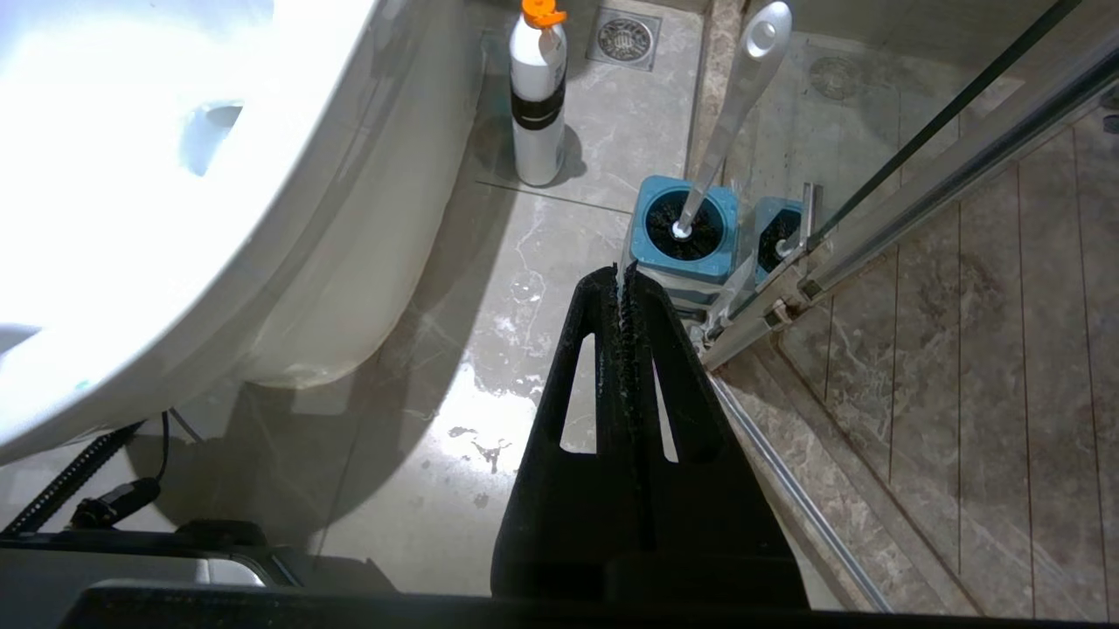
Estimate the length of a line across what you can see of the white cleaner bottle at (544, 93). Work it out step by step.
True span ≈ 6.0 cm
Opposite edges: (510, 93), (566, 93)
Span in pixels = 566 - 510 = 56 px
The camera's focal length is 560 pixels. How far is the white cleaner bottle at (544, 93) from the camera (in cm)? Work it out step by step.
Distance = focal length × true span / span in pixels = 560 × 6.0 / 56 = 60.0 cm
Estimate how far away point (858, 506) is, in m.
0.612
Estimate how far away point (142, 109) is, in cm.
49.0
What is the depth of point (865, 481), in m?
0.645
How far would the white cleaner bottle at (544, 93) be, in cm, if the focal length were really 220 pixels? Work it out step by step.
Distance = focal length × true span / span in pixels = 220 × 6.0 / 56 = 23.6 cm
